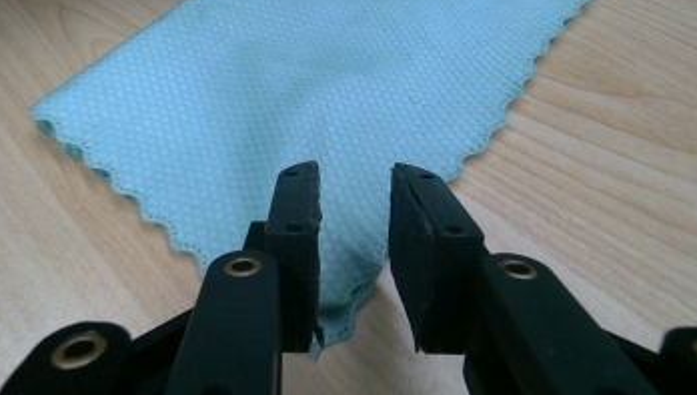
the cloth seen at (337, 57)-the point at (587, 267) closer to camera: The point at (587, 267)
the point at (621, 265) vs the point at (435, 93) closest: The point at (621, 265)
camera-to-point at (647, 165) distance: 6 inches
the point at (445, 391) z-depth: 4 inches
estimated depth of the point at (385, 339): 5 inches
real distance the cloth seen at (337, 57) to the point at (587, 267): 4 inches
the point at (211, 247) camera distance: 4 inches
